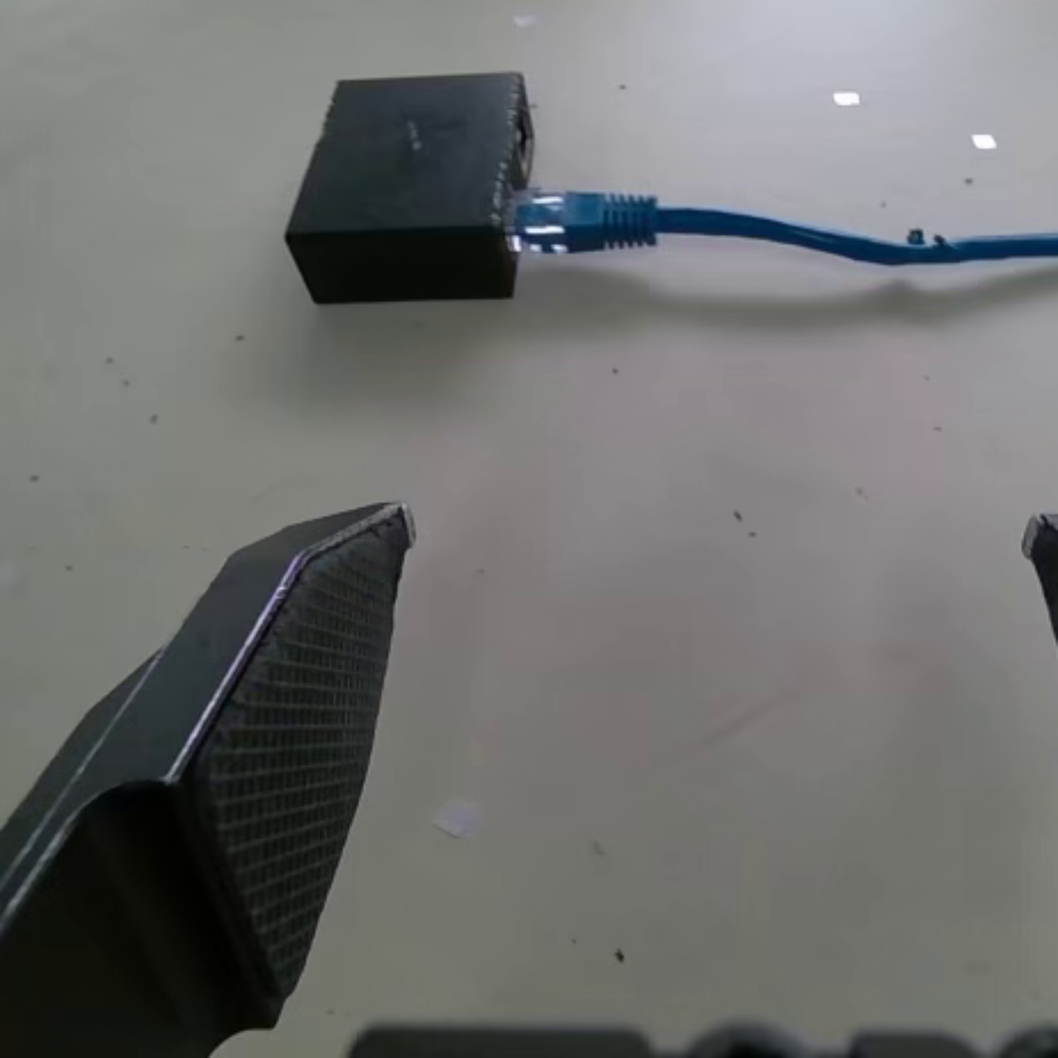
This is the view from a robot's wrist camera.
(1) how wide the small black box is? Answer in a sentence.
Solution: I'd say 0.049 meters.
